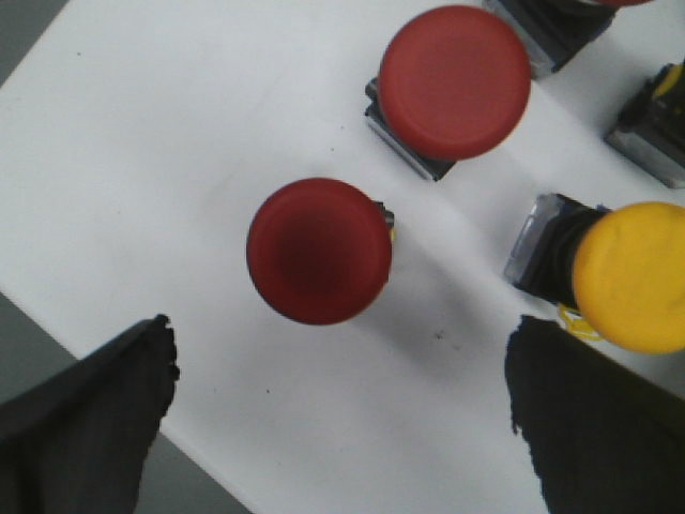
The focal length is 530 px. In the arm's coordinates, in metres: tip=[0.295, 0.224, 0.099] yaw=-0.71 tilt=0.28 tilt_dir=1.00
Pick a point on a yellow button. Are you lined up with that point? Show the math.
Yellow button: at (628, 262)
Where the gripper would land: (345, 296)
Error right in the picture ≈ 0.072 m
Error up in the picture ≈ 0.027 m
Picture right, in the arm's axes = (cos(yaw), sin(yaw)) = (cos(-0.71), sin(-0.71)) = (0.758, -0.652)
Picture up, in the arm's axes = (-sin(yaw), cos(yaw)) = (0.652, 0.758)
Move = error right * picture right + error up * picture up = 0.072 * (0.758, -0.652) + 0.027 * (0.652, 0.758) = (0.072, -0.026) m
New position = tip + move = (0.295, 0.224) + (0.072, -0.026) = (0.367, 0.198) m
Length of the move = sqrt(0.072^2 + (-0.026)^2) = 0.077 m
Lined up (within 0.02 m)? 0.077 >= 0.02, so no
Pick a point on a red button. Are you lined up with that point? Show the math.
Red button: at (455, 69)
Where the gripper would land: (345, 296)
Error right in the picture ≈ 0.025 m
Error up in the picture ≈ 0.075 m
Picture right, in the arm's axes = (cos(yaw), sin(yaw)) = (cos(-0.71), sin(-0.71)) = (0.758, -0.652)
Picture up, in the arm's axes = (-sin(yaw), cos(yaw)) = (0.652, 0.758)
Move = error right * picture right + error up * picture up = 0.025 * (0.758, -0.652) + 0.075 * (0.652, 0.758) = (0.068, 0.041) m
New position = tip + move = (0.295, 0.224) + (0.068, 0.041) = (0.363, 0.265) m
Length of the move = sqrt(0.068^2 + 0.041^2) = 0.079 m
Lined up (within 0.02 m)? 0.079 >= 0.02, so no
